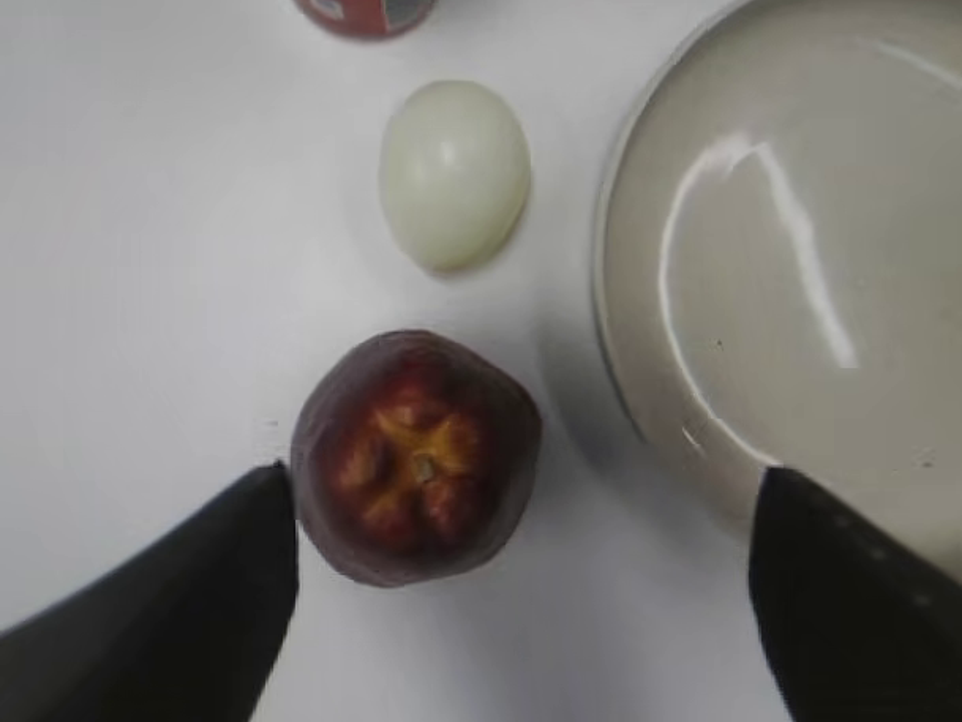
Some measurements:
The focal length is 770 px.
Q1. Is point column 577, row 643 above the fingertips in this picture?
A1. No

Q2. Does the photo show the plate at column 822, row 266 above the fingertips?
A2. Yes

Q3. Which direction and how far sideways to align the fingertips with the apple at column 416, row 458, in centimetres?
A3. Left by 2.2 centimetres

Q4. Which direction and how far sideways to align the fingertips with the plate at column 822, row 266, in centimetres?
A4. Right by 9.5 centimetres

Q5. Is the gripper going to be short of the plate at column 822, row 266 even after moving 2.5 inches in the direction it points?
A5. Yes

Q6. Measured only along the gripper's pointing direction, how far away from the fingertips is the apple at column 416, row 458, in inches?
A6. Approx. 1.6 inches

